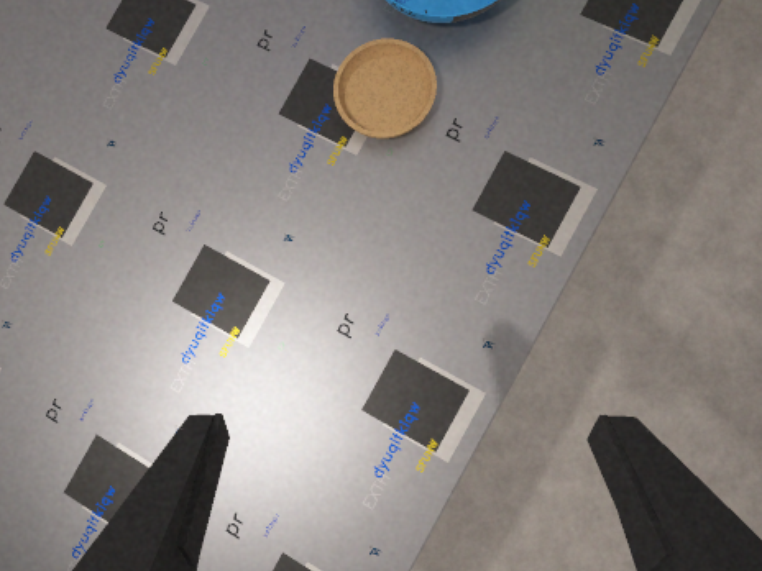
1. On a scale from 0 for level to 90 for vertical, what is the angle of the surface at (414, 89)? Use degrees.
1
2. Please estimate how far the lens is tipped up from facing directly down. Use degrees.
10
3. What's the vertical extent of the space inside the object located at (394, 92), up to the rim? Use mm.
9
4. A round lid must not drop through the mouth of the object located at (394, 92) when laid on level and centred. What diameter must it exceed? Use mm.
64
